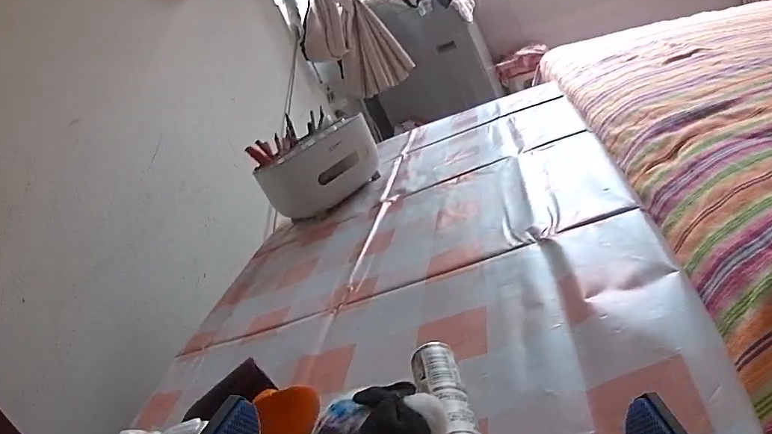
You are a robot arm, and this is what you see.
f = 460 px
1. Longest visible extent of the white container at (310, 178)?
close to 206 mm
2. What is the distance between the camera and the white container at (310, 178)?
707 mm or so.
